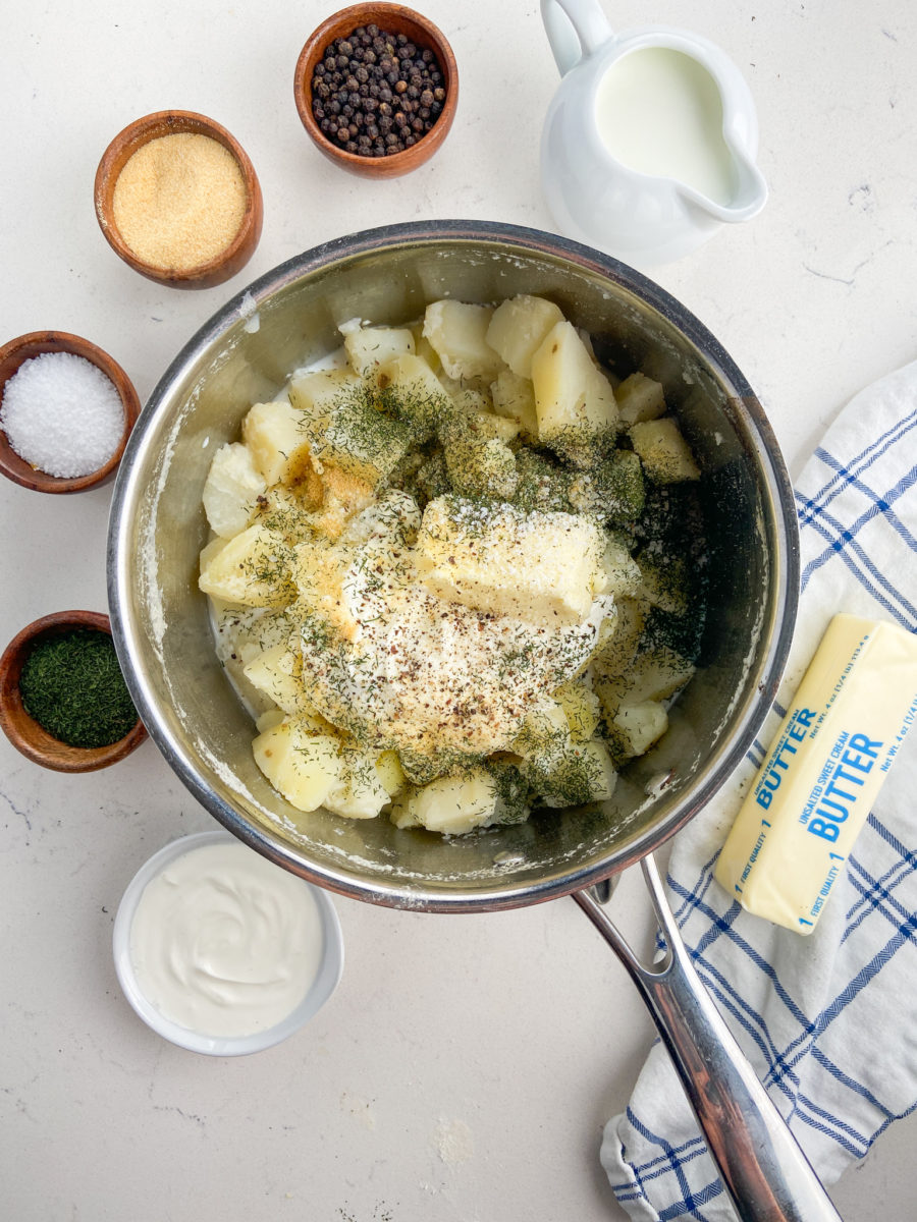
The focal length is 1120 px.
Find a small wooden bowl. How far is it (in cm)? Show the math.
Location: (117, 165)
Endpoints: (128, 126), (232, 275)
Size in the image = sqrt((232 - 128)**2 + (275 - 126)**2) = 182 px
Actual size ~ 6.5 cm
Distance from the camera = focal length * actual size / size in the image = 1120 * 6.5 / 182 = 40.0 cm
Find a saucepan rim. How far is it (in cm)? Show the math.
Location: (777, 543)
Endpoints: (421, 909), (508, 225)
Size in the image = sqrt((508 - 421)**2 + (909 - 225)**2) = 690 px
Actual size ~ 21.6 cm
Distance from the camera = focal length * actual size / size in the image = 1120 * 21.6 / 690 = 35.1 cm
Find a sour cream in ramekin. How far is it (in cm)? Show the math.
Location: (224, 947)
Endpoints: (126, 896), (326, 998)
Size in the image = sqrt((326 - 126)**2 + (998 - 896)**2) = 225 px
Actual size ~ 8.6 cm
Distance from the camera = focal length * actual size / size in the image = 1120 * 8.6 / 225 = 42.8 cm
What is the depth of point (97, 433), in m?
0.406
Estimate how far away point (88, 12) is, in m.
0.428
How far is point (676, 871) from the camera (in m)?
0.429
